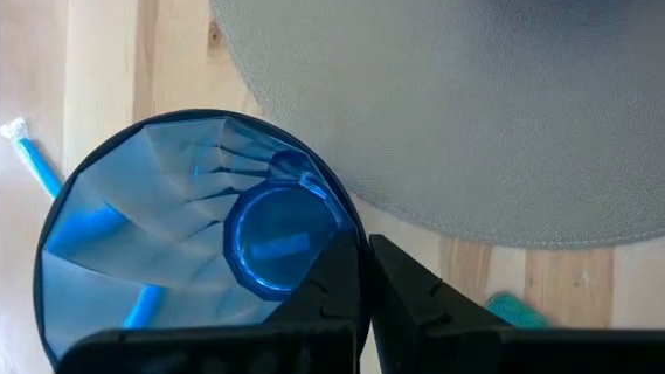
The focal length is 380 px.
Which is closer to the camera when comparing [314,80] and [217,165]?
[217,165]

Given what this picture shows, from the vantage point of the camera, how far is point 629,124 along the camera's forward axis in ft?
0.62

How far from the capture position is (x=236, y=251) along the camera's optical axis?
4.86 inches

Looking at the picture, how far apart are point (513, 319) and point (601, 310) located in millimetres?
43

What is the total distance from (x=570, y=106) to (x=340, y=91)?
0.389ft

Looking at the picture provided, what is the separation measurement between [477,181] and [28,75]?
267 mm

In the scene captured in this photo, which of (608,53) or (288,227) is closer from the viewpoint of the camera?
(288,227)

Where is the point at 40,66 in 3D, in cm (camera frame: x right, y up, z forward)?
(-17.5, 7.2, 22.3)

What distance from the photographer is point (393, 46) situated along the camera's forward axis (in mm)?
200

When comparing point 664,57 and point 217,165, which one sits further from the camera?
point 664,57

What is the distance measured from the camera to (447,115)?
198 millimetres

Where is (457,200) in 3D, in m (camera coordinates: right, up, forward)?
(0.065, -0.007, 0.198)

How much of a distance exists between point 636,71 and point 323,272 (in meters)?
0.20

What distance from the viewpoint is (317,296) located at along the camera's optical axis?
0.224ft

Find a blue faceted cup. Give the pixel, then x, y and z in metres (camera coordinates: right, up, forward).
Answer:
(188, 250), at (-0.046, -0.020, 0.121)

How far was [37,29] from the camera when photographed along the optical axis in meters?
0.22

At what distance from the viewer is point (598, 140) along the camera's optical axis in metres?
0.19

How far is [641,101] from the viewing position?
0.19 metres
